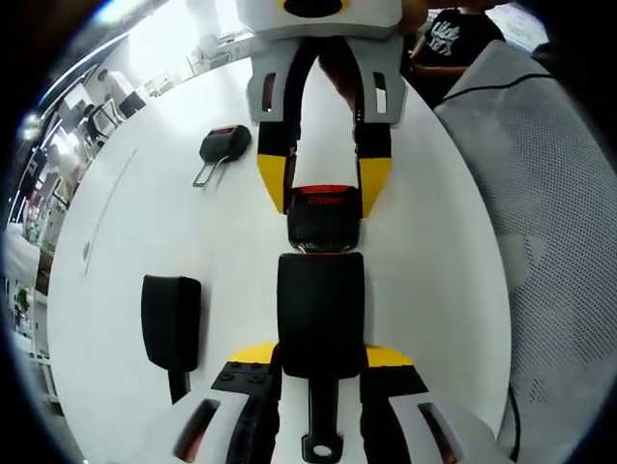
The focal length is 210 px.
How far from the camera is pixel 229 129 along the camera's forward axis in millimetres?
202

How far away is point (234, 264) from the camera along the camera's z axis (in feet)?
0.526

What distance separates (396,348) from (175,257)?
0.688 ft

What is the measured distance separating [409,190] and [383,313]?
11.3 cm

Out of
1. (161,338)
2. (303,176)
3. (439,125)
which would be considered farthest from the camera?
(439,125)

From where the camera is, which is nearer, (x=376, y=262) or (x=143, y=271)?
(x=376, y=262)

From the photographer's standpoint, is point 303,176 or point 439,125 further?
point 439,125

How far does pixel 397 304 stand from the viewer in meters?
0.132

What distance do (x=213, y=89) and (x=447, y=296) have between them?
561 mm

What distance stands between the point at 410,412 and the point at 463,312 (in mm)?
122

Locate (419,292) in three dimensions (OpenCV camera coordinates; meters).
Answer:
(0.083, 0.044, 0.133)

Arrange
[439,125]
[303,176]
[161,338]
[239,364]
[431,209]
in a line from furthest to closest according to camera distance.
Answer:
1. [439,125]
2. [303,176]
3. [431,209]
4. [161,338]
5. [239,364]

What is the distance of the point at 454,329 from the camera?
0.379ft

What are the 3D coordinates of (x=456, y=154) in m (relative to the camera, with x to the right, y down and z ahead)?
(0.179, -0.099, 0.190)

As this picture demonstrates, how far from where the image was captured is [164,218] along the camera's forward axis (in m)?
0.196

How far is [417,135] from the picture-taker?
0.207m

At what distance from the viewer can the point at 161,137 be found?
29.7cm

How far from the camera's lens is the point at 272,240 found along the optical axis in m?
0.166

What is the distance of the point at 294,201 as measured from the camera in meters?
0.147

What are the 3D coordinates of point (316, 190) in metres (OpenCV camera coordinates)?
(0.006, -0.030, 0.146)

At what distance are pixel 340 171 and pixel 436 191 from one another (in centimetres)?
9.7

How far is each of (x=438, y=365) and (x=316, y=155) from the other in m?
0.221

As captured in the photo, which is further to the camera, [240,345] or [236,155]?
[236,155]
